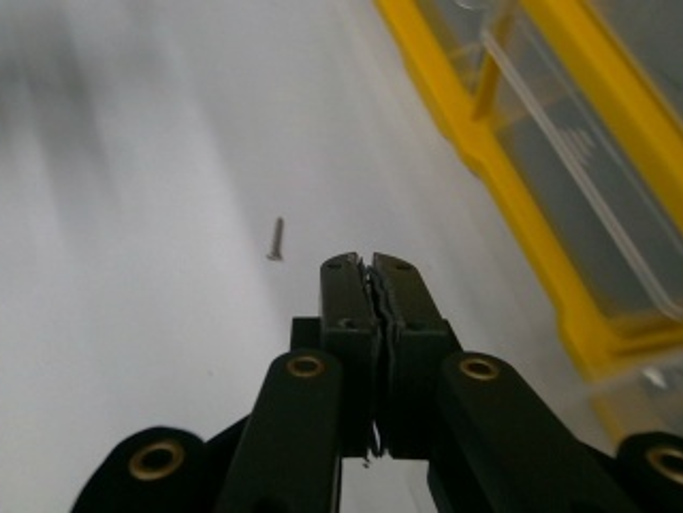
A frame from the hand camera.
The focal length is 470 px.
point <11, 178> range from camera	0.294 m
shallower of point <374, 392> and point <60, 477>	Point <374, 392>
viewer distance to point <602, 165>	0.143 m
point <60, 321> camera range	0.261 m
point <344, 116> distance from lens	0.273 m
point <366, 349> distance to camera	0.076 m
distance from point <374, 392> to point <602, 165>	0.110 m
